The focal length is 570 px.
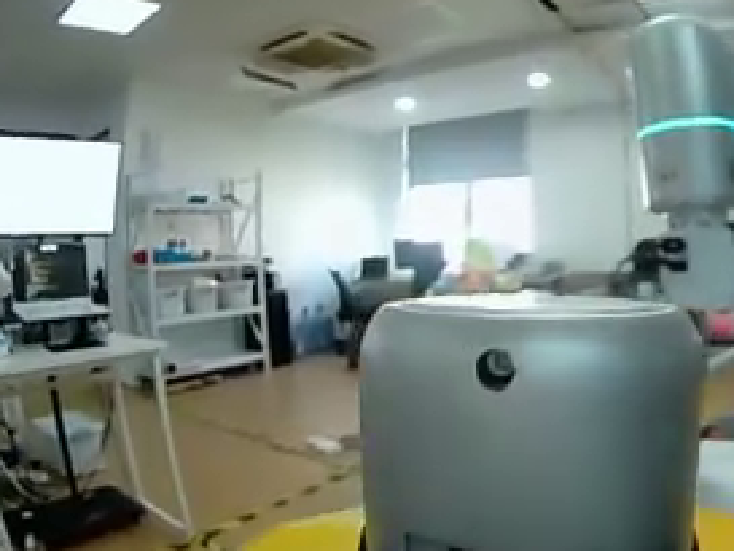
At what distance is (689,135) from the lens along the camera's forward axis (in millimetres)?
428

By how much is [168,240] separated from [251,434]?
2.236m

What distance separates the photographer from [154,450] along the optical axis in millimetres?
2986

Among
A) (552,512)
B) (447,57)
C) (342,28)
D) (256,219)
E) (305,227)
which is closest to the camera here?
(552,512)

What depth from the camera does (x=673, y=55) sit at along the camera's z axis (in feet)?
1.434

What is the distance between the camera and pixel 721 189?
422 millimetres

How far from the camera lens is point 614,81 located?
4.462 meters

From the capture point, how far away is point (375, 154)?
6.394m

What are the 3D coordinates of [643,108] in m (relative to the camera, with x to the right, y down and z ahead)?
(0.252, -0.160, 0.471)

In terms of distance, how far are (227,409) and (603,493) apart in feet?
13.142

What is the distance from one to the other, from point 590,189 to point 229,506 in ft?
13.774

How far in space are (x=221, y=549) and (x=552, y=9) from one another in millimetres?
3604

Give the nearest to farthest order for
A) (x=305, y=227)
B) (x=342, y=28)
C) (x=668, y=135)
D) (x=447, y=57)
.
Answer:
(x=668, y=135)
(x=342, y=28)
(x=447, y=57)
(x=305, y=227)

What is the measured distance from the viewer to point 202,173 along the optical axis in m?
5.073

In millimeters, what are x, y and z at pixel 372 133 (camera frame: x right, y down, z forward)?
(17, -1600, 6359)

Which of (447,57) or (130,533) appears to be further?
(447,57)

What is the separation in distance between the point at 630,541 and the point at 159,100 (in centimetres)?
530.8

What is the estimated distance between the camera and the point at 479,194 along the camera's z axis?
5573mm

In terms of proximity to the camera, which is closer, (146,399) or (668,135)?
(668,135)

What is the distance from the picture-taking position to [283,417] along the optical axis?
11.875ft

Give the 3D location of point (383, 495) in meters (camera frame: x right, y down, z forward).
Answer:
(0.001, 0.032, 0.079)

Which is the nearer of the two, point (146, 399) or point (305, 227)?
point (146, 399)

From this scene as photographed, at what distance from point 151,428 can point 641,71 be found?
355.3cm
